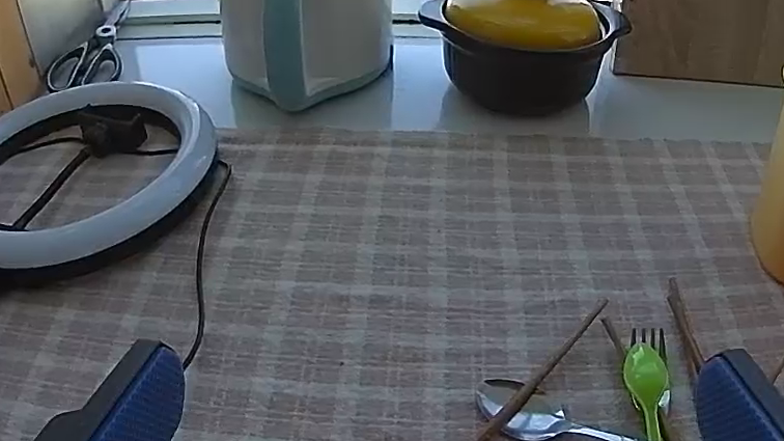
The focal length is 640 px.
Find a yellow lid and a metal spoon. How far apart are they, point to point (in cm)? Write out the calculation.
Yellow lid: pixel (521, 9), depth: about 54.6 cm
Metal spoon: pixel (537, 421), depth: about 32.3 cm
Difference in the image plane: about 27.7 cm
Depth difference = 54.6 - 32.3 = 22.3 cm
Straight-line distance = sqrt(difference in the image plane^2 + depth difference^2) = sqrt(27.7^2 + 22.3^2) = 35.6 cm
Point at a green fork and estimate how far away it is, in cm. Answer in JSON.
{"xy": [641, 369], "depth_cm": 32.6}
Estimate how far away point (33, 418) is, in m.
0.300
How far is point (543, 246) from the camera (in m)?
0.441
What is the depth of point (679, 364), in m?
0.357
